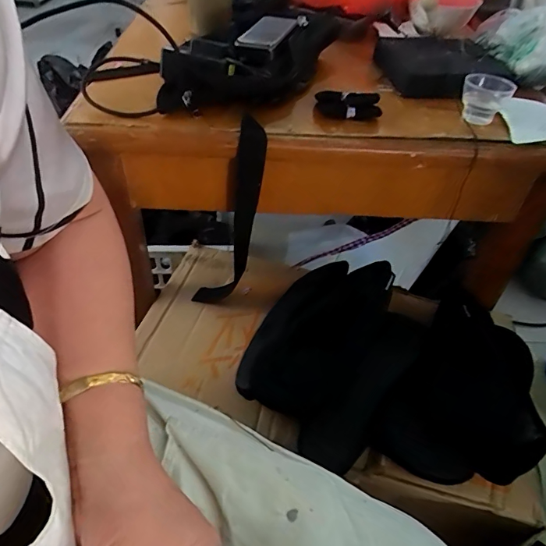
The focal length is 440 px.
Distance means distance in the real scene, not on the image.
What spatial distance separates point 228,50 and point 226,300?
0.34 meters

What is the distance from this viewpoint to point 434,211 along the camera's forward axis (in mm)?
562

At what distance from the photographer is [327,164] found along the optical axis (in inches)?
18.84

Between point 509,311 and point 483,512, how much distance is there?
699 mm

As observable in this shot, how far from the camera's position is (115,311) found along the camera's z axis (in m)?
0.31

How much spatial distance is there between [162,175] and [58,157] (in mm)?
219

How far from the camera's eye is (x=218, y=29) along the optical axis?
0.67 meters

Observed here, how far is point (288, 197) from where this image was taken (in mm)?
543

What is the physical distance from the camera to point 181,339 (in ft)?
2.05

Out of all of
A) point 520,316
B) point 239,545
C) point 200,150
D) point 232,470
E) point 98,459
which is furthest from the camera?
point 520,316

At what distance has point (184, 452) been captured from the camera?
0.34 meters

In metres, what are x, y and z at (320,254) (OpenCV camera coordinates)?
(0.113, -0.044, 1.048)

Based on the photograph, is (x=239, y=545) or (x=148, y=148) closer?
(x=239, y=545)

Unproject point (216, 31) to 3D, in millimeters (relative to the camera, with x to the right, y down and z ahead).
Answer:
(-86, -369, 668)

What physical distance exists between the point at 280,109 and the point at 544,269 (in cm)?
94.6

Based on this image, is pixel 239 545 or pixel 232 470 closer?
pixel 239 545

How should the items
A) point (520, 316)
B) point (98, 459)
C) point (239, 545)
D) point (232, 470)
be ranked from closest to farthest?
point (98, 459) → point (239, 545) → point (232, 470) → point (520, 316)

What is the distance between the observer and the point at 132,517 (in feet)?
0.74

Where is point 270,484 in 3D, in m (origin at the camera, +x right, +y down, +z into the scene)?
(-0.002, 0.160, 0.330)

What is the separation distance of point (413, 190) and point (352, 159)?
0.10 metres

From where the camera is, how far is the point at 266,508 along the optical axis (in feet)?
1.02

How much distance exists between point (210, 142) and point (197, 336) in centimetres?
28.4
